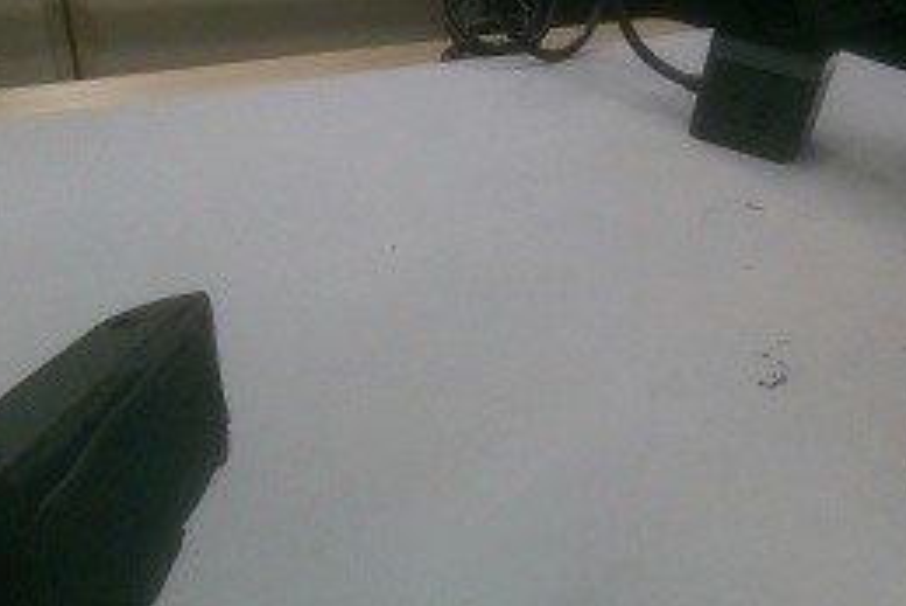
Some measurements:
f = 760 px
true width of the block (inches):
2.4
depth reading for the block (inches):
15.4
